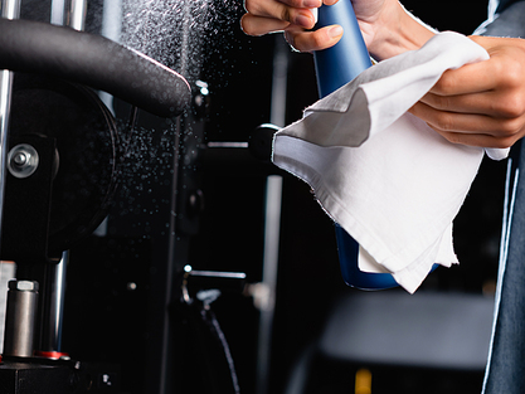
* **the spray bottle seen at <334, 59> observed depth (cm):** 105
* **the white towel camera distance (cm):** 101
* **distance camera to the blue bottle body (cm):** 106
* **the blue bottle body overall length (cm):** 22
